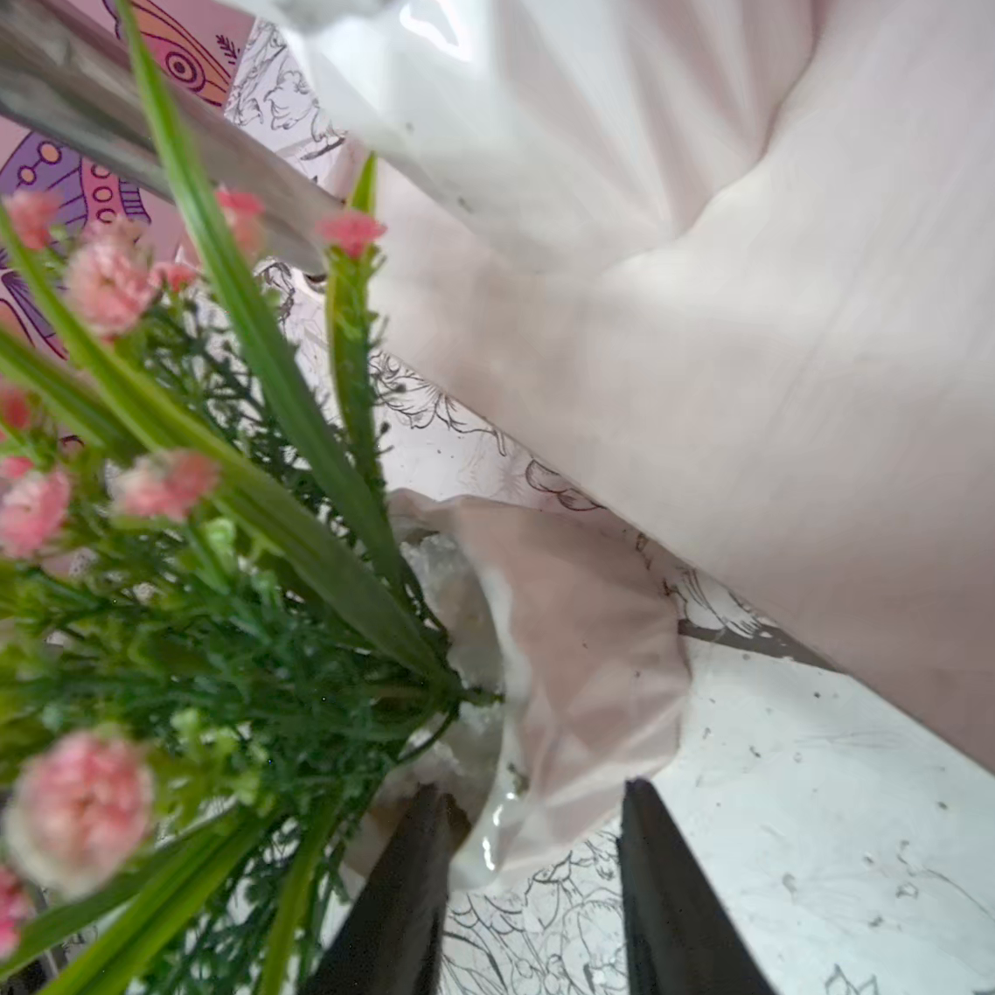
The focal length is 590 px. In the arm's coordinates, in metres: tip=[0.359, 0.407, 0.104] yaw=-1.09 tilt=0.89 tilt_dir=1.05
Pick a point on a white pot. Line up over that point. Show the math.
White pot: pixel (572, 97)
Where the gripper would land: (709, 744)
Error right in the picture ≈ 0.020 m (measured in the arm's xy plane; from this camera angle, the point appears left of the landing spot)
Error up in the picture ≈ 0.105 m
Picture right, in the arm's axes = (cos(yaw), sin(yaw)) = (cos(-1.09), sin(-1.09)) = (0.462, -0.887)
Picture up, in the arm's axes = (-sin(yaw), cos(yaw)) = (0.887, 0.462)
Move = error right × picture right + error up × picture up = 0.020 × (0.462, -0.887) + 0.105 × (0.887, 0.462) = (0.102, 0.031) m
Goal = tip + move = (0.359, 0.407) + (0.102, 0.031) = (0.461, 0.438) m
Length of the move = √(0.102² + 0.031²) = 0.107 m
Lined up before the move (within 0.02 m)? 0.107 ≥ 0.02, so no
